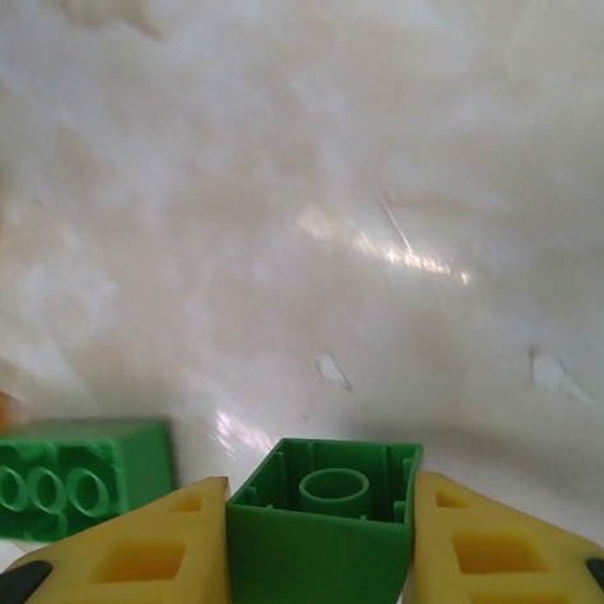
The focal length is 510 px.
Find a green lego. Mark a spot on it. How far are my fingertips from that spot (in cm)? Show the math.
Where the fingertips would meet: pixel (309, 507), depth ≈ 9.3 cm
Green lego: pixel (325, 523), depth ≈ 7.3 cm
Forward = object depth - fingertip depth = 7.3 - 9.3 = -2.0 cm
Right of the fingertips ≈ 0.2 cm
Down from the fingertips ≈ -0.5 cm
Total distance = √(forward² + right² + down²) = √((-2.0)² + 0.2² + (-0.5)²) = 2.1 cm
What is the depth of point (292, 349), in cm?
13.7
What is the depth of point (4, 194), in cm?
17.4
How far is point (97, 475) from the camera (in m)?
0.14
